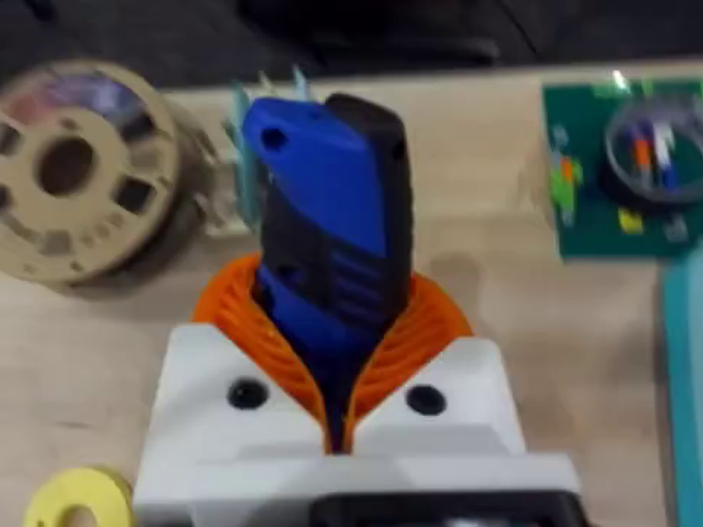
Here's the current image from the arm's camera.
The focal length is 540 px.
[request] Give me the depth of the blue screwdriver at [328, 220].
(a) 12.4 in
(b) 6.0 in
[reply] b
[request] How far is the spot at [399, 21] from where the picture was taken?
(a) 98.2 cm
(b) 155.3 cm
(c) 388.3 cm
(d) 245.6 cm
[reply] b
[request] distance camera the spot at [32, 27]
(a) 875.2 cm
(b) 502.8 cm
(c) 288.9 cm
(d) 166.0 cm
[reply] d
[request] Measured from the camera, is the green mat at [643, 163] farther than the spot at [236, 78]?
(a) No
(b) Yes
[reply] a
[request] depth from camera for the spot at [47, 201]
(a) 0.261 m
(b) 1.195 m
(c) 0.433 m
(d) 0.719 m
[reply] c
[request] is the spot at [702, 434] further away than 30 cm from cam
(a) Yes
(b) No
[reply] a
